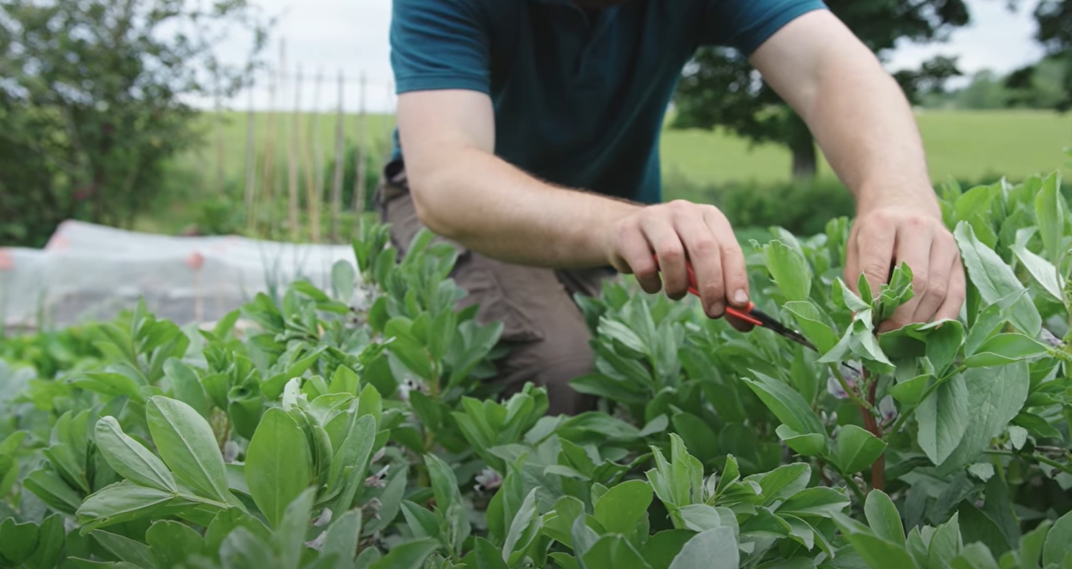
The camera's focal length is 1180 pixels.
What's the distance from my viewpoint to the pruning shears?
4.9 ft
